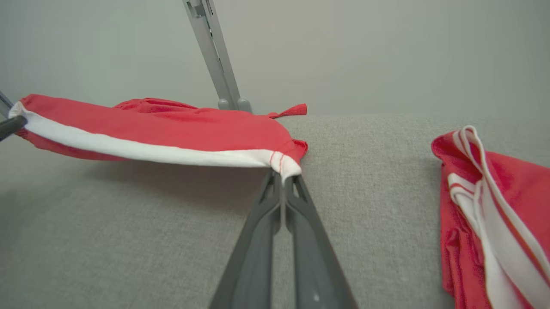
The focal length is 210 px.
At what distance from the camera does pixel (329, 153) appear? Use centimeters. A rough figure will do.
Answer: 23 cm
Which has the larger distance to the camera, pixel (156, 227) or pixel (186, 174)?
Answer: pixel (186, 174)
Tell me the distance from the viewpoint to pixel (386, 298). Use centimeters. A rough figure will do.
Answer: 13 cm
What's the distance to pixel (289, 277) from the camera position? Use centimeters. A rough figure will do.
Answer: 14 cm
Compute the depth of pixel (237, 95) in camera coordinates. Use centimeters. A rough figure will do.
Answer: 66 cm
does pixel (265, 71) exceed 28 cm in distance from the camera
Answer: yes
